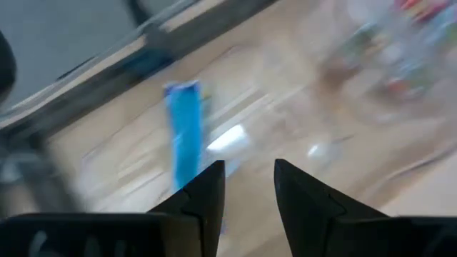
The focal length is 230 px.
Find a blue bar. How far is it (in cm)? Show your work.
Pixel: (185, 134)
Edges: (172, 136), (204, 133)
Apparent size = √((204 - 172)² + (136 - 133)²) = 32 px
Physical size ≈ 3.0 cm
Distance from the camera = focal length × physical size / apparent size = 230 × 3.0 / 32 = 21.6 cm
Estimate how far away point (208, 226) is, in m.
0.068
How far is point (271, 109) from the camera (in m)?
0.225
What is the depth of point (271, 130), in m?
0.221
